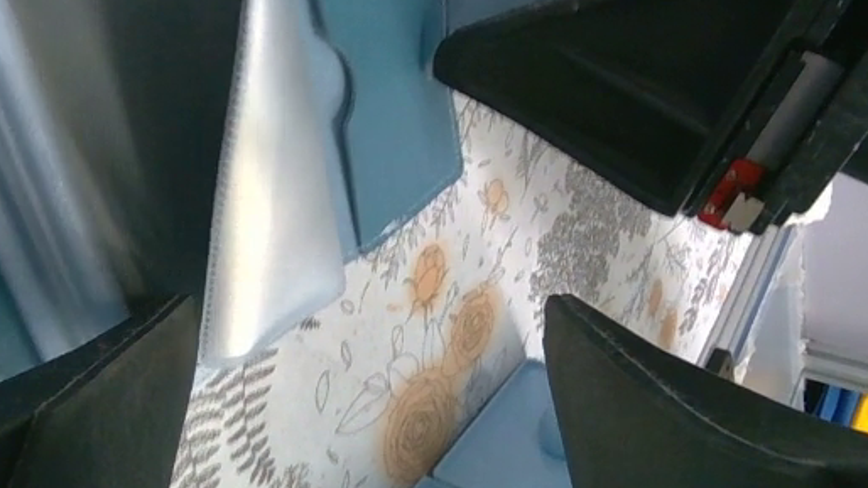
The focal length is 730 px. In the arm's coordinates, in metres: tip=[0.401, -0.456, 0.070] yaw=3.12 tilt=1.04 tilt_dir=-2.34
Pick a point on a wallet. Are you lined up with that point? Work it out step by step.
Wallet: at (144, 103)
Spot straight below the gripper: (288, 276)
Gap right in the picture ≈ -0.030 m
Gap up in the picture ≈ 0.039 m
Picture right, in the arm's axes = (cos(yaw), sin(yaw)) = (cos(3.12), sin(3.12)) = (-1.000, 0.022)
Picture up, in the arm's axes = (-sin(yaw), cos(yaw)) = (-0.022, -1.000)
Move = gap right × picture right + gap up × picture up = -0.030 × (-1.000, 0.022) + 0.039 × (-0.022, -1.000) = (0.029, -0.040) m
Target = tip + move = (0.401, -0.456) + (0.029, -0.040) = (0.430, -0.496) m
Distance to move = √(0.029² + (-0.040)²) = 0.049 m
Lined up (within 0.02 m)? 0.049 ≥ 0.02, so no
